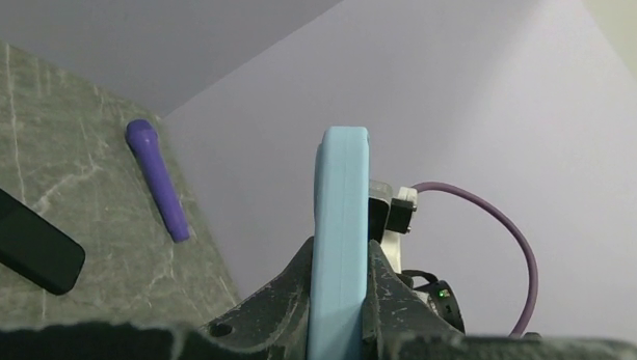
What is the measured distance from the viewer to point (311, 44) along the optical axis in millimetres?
968

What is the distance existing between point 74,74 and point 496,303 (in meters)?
0.841

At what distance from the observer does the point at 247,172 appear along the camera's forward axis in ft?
3.147

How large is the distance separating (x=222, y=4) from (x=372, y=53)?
0.304 m

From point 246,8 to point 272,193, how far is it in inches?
14.05

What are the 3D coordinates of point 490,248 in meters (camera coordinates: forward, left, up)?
(0.804, -0.322, -0.128)

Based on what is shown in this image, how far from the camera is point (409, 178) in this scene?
0.876 meters

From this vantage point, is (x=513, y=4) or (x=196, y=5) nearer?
(x=196, y=5)

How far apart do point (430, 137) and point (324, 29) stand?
32.7cm

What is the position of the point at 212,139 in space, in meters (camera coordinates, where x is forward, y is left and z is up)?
(0.996, 0.224, 0.086)

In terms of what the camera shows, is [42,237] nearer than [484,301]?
Yes

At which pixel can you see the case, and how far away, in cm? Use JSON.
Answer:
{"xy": [341, 243], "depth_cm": 10.1}

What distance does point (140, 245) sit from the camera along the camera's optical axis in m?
0.695

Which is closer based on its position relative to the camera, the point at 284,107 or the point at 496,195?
the point at 496,195

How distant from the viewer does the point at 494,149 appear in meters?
0.844

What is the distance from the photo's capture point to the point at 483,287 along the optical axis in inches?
31.36

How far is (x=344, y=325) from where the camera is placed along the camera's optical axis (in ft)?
0.297

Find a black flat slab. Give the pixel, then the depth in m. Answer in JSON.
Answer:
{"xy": [3, 233], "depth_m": 0.488}

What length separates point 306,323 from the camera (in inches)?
3.49
